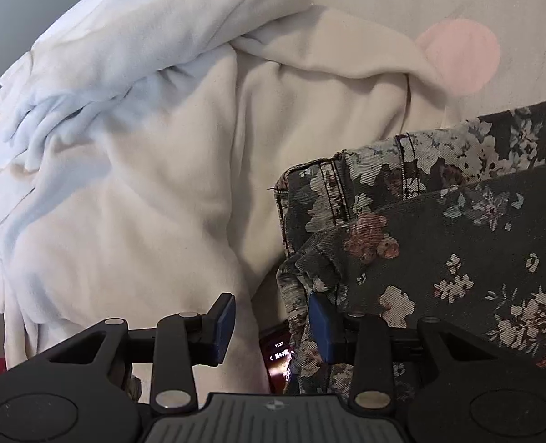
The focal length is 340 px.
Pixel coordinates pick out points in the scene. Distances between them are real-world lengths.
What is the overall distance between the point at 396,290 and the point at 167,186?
124 mm

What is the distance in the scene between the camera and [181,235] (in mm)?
170

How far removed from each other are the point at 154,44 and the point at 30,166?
0.11 m

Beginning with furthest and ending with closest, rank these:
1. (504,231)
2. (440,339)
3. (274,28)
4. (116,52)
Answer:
(274,28)
(116,52)
(504,231)
(440,339)

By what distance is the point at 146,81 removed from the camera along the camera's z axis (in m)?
0.19

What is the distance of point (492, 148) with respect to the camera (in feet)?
0.48

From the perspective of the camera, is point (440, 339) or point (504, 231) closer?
point (440, 339)

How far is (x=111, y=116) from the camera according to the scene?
0.19 m

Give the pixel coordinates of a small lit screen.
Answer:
[278,354]

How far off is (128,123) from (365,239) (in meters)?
0.15

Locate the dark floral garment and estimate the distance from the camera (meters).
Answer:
(500, 244), 0.124 meters

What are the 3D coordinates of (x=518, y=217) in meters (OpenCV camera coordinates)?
(0.106, -0.002, 0.121)

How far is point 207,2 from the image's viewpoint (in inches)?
6.79

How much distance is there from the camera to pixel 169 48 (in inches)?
6.82

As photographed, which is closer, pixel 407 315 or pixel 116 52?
pixel 407 315

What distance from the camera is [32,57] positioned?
0.608ft

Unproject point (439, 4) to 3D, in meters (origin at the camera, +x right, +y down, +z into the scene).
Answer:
(0.131, -0.172, 0.208)

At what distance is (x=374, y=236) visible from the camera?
0.15m

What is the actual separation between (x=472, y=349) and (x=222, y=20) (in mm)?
204
